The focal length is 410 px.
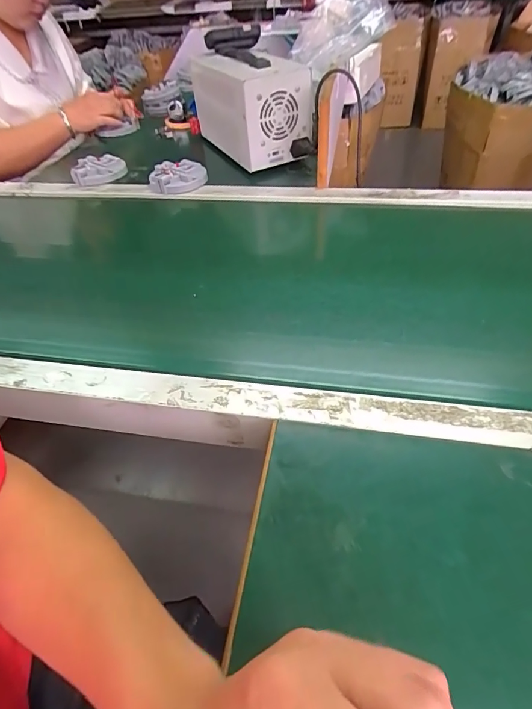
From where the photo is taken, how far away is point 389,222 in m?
0.697

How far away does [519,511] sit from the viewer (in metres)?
0.292

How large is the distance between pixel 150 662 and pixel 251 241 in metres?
0.732

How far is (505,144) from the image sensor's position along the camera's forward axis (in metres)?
1.432

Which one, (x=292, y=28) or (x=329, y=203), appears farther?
(x=292, y=28)

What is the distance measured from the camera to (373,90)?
1553 mm

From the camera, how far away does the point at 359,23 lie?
0.756 m

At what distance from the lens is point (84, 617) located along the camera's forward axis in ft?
0.728

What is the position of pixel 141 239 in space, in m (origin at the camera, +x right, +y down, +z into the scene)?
(-0.264, -0.242, 0.859)

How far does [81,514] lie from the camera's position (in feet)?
0.929

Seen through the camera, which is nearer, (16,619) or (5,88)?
(16,619)

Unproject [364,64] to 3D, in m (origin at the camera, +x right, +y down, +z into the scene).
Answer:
(0.317, -0.928, 1.301)

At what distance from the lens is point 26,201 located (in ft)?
2.660

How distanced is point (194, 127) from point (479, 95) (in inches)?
47.03

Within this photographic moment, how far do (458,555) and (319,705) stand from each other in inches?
7.44

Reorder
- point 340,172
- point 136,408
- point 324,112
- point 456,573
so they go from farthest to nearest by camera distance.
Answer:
point 340,172 → point 324,112 → point 136,408 → point 456,573

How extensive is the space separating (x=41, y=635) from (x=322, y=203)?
67.0 centimetres

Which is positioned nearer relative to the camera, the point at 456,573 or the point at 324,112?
the point at 456,573

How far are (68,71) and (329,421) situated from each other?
1.311m

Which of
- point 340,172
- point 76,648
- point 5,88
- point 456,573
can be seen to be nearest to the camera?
point 76,648

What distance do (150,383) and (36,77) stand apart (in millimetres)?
1176

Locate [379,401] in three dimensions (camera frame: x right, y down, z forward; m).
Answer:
(0.105, 0.044, 0.377)

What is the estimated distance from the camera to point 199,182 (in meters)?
0.733
